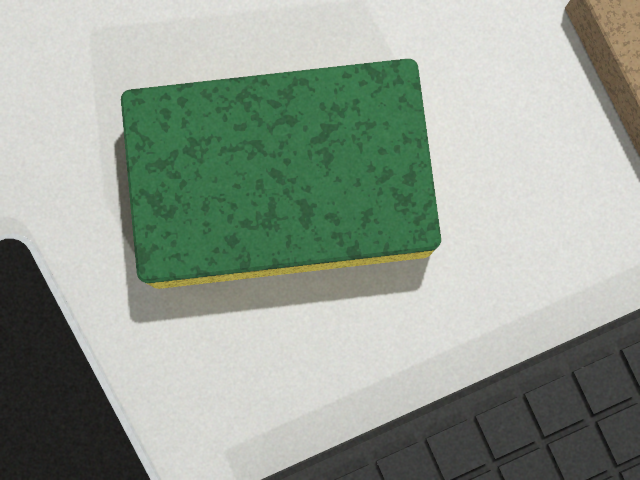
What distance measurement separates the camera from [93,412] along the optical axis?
354 mm

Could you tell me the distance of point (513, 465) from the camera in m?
0.343

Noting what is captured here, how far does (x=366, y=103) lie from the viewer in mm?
348

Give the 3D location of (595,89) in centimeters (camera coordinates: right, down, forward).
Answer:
(10.5, -5.8, 37.9)

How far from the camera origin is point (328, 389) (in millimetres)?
364

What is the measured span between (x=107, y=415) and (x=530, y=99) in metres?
0.196

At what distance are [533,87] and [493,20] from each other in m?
0.030

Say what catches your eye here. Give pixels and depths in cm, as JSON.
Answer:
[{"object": "sponge", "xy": [279, 173], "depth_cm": 34.4}]

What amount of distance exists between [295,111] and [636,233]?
0.448 feet

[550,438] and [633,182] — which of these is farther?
[633,182]

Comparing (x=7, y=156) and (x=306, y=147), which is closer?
(x=306, y=147)

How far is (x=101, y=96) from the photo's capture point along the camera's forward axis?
1.240ft

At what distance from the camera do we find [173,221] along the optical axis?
1.122 feet

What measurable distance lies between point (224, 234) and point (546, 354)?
4.80 inches

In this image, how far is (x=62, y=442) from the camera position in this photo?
0.353 metres

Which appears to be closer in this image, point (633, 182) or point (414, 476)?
point (414, 476)

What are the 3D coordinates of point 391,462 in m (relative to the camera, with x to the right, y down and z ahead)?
(0.025, 0.077, 0.343)

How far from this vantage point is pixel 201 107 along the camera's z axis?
34.7 cm
